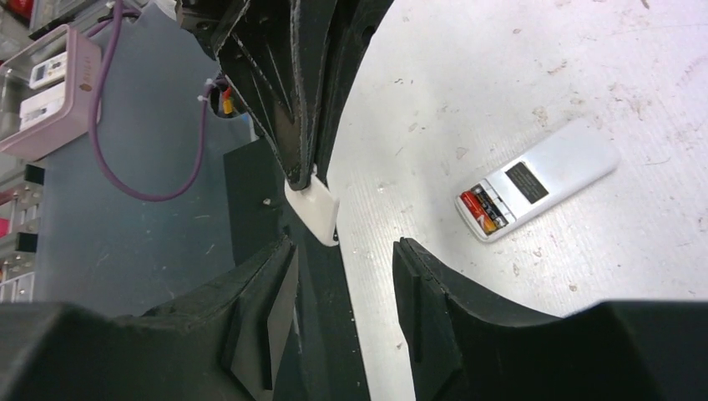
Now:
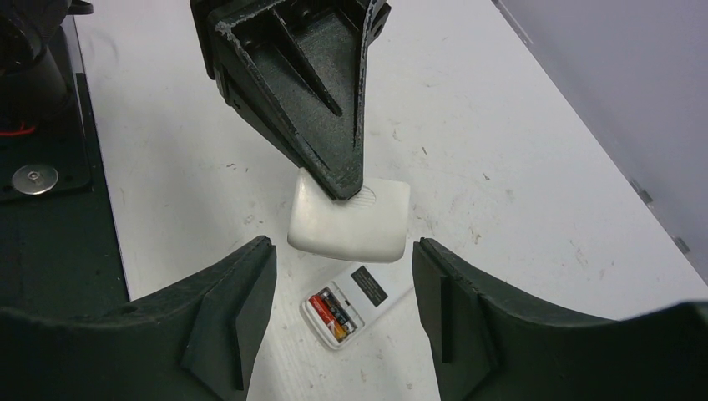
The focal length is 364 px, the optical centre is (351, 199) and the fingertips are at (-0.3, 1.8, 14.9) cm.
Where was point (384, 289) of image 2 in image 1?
[544, 186]
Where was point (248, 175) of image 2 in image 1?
[413, 87]
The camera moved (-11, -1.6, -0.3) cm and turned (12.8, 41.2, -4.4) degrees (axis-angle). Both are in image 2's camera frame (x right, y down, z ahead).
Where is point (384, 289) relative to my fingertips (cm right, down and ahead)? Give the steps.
Match in image 1: (544, 186)
Lens distortion: small
Without the rotation = (544, 186) rotated by (-12.8, -41.2, 4.4) degrees = (262, 273)
Disparity in x = 262 − 384 = -122 px
Pixels from centre = 262 − 351 = -89 px
Depth = (focal length × move right − pixels from centre × move ahead) / disparity = (364 × (-11) − (-89) × (-0.3)) / (-122) = (-4004 − 26.7) / (-122) = -4030.7 / (-122) = 33.0 cm
Right of the camera = (x − centre x) × depth / focal length = (384 − 351) × 33.0 / 364 = 3.0 cm
Down from the camera = (y − centre y) × depth / focal length = (289 − 199) × 33.0 / 364 = 8.2 cm
Offset = (right, down, depth) − fingertips = (3.0, 8.2, 33.0) − (-0.3, 1.8, 14.9) = (3.3, 6.4, 18.1) cm
Between the fingers? no
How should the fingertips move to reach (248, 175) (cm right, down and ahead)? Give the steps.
Match in image 1: (413, 87)
Lens distortion: small
Without the rotation = (413, 87) rotated by (-12.8, -41.2, 4.4) degrees = (137, 160)
Disparity in x = 137 − 248 = -111 px
Pixels from centre = 137 − 351 = -214 px
Depth = (focal length × move right − pixels from centre × move ahead) / disparity = (364 × (-11) − (-214) × (-0.3)) / (-111) = (-4004 − 64.2) / (-111) = -4068.2 / (-111) = 36.7 cm
Right of the camera = (x − centre x) × depth / focal length = (248 − 351) × 36.7 / 364 = -10.4 cm
Down from the camera = (y − centre y) × depth / focal length = (175 − 199) × 36.7 / 364 = -2.4 cm
Offset = (right, down, depth) − fingertips = (-10.4, -2.4, 36.7) − (-0.3, 1.8, 14.9) = (-10.1, -4.2, 21.8) cm
Between the fingers? no
